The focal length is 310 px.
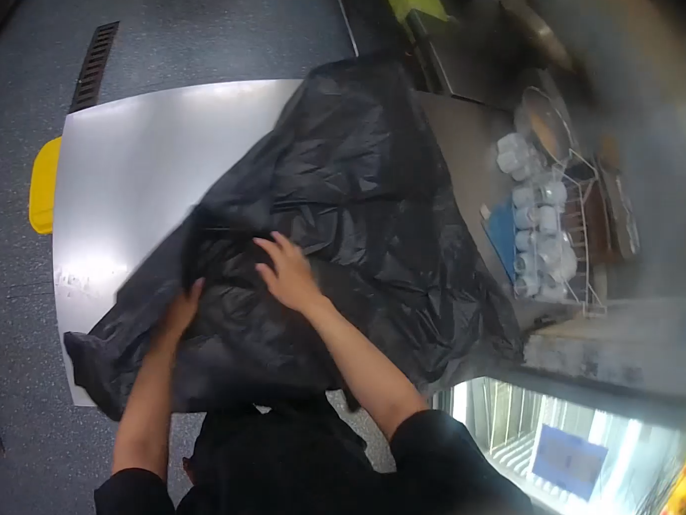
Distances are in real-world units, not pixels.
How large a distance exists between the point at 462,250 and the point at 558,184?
1.321 ft

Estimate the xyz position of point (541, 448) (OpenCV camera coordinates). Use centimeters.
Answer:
(70.7, 61.3, 72.3)

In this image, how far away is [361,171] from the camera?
708mm

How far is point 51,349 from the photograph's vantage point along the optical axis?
979 mm

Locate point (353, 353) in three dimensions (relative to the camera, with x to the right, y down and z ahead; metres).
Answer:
(0.018, 0.144, 0.446)

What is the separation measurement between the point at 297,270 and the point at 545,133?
131.3 centimetres

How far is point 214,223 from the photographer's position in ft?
1.946

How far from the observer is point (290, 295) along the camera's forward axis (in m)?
0.528

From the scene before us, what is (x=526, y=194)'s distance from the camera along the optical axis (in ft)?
2.836

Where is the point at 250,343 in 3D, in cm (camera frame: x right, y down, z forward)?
(-19.4, 18.4, 61.7)

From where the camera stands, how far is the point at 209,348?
59.8 cm

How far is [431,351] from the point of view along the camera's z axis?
0.729 metres

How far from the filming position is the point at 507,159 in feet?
2.865

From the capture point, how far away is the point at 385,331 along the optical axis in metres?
0.711

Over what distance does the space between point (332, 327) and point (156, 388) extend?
30.1 cm

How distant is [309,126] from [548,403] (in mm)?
1250

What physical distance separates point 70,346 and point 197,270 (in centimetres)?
31.2
